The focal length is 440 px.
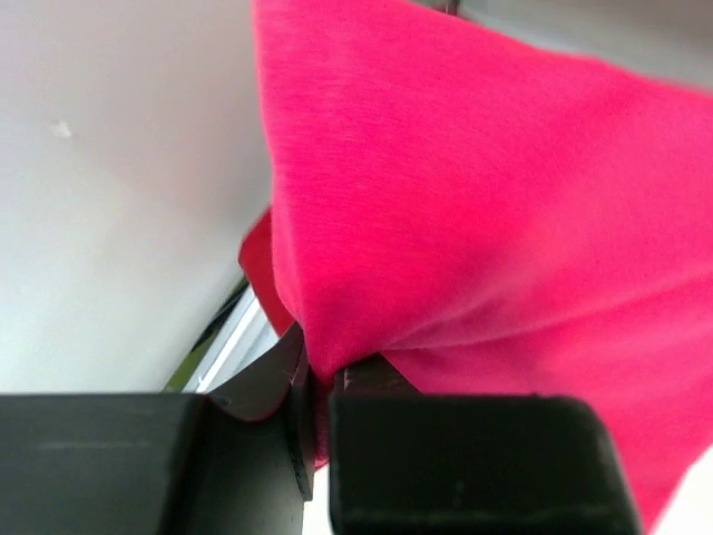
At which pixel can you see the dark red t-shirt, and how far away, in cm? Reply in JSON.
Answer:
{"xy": [257, 262], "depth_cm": 30.8}

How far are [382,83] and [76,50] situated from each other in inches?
5.73

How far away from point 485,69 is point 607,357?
122 mm

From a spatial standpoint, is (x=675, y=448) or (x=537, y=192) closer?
(x=537, y=192)

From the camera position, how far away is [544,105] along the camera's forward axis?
0.481 feet

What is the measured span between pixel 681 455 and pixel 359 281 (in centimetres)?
17.8

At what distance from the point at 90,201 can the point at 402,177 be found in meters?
0.19

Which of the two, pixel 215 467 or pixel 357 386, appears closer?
pixel 215 467

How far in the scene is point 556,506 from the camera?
2.9cm

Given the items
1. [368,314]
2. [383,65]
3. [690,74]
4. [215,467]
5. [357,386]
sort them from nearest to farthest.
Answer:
[215,467], [357,386], [368,314], [383,65], [690,74]

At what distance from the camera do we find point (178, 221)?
0.976 feet

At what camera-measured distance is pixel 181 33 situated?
21.6 cm

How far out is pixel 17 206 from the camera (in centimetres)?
21.2

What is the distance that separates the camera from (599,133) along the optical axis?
5.91 inches

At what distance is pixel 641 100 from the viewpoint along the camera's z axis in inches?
6.01

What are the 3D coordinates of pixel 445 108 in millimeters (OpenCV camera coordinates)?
(31, -52, 138)

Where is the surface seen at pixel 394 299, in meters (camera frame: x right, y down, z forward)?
(0.012, 0.007, 0.113)

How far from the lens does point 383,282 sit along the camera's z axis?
114mm
